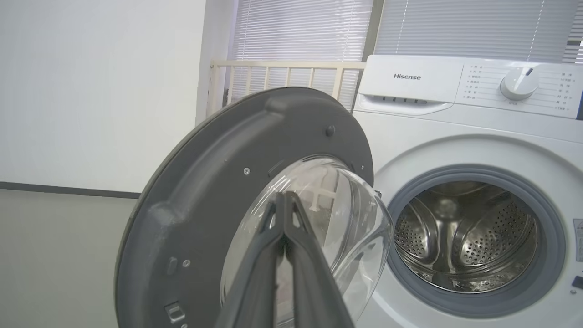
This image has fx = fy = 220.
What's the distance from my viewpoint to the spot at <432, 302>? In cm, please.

~48.2 centimetres

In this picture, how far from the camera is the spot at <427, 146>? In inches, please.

~18.9 inches

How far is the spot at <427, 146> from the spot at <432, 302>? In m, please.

~0.349 metres

